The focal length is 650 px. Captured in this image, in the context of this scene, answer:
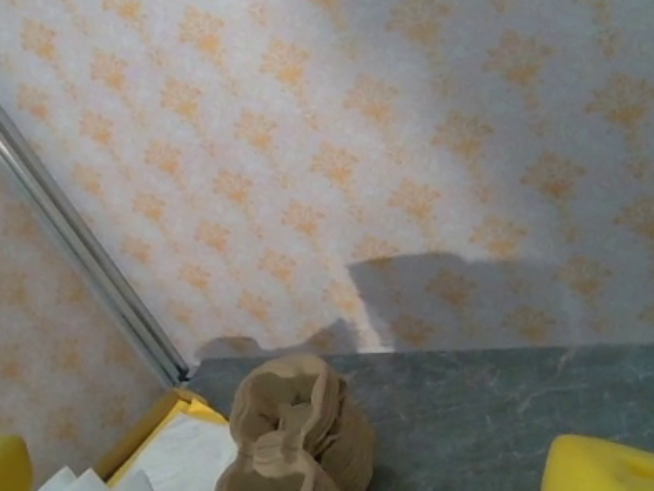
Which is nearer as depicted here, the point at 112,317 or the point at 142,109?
the point at 142,109

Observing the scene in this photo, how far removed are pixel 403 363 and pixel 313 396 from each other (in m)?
0.24

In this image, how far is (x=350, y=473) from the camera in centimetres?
64.2

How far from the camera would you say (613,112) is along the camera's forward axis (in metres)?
0.57

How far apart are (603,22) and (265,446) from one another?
0.46 metres

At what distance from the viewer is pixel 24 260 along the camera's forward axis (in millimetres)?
859

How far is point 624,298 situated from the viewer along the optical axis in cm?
69.0

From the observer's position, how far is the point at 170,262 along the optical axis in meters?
0.91

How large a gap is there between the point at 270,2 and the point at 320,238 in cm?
28.8

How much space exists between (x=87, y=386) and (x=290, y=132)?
0.50 m

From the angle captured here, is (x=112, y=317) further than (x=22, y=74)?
Yes

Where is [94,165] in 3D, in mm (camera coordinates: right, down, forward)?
(-307, -105, 836)

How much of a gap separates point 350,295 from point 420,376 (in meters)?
0.13

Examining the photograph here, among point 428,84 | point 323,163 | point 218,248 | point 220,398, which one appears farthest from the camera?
point 220,398

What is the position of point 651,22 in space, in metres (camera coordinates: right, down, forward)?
(0.253, -0.175, 0.516)

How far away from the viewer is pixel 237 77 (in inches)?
26.60

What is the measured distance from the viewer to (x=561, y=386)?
2.333 feet

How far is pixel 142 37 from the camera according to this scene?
2.236ft

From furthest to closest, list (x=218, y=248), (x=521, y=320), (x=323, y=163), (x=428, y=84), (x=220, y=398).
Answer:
1. (x=220, y=398)
2. (x=218, y=248)
3. (x=521, y=320)
4. (x=323, y=163)
5. (x=428, y=84)

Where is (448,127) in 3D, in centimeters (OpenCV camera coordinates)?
(11.6, -11.4, 63.2)

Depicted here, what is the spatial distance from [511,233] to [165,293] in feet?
1.70

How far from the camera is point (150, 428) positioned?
0.88 meters
